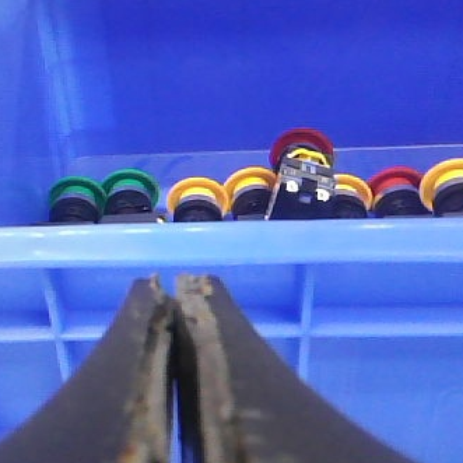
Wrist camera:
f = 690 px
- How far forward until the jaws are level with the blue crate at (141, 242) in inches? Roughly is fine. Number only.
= 2
